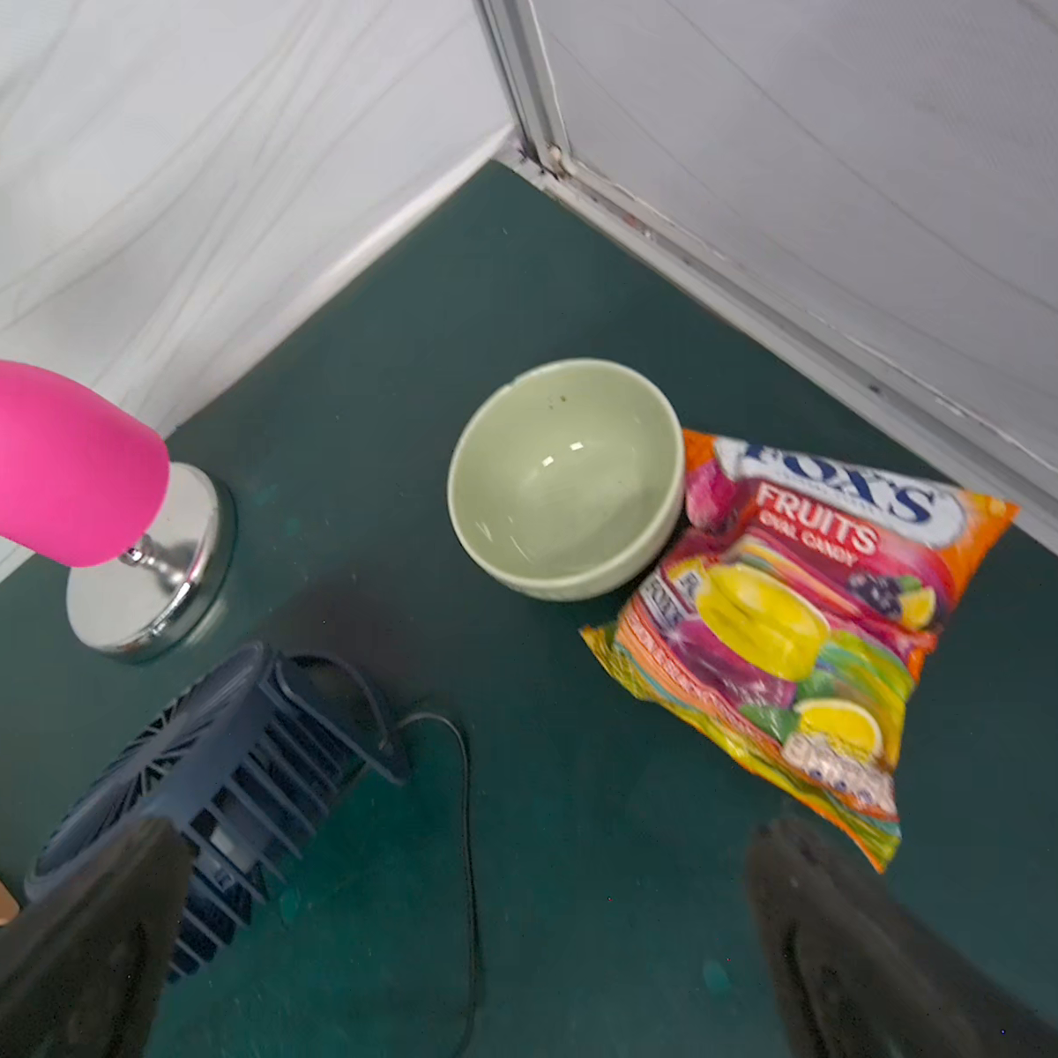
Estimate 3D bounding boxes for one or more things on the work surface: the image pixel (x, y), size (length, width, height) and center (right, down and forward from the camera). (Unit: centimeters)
light green bowl: [566, 483], [11.8, 11.4, 6.8], [2.4, -1.6, 32.1] cm

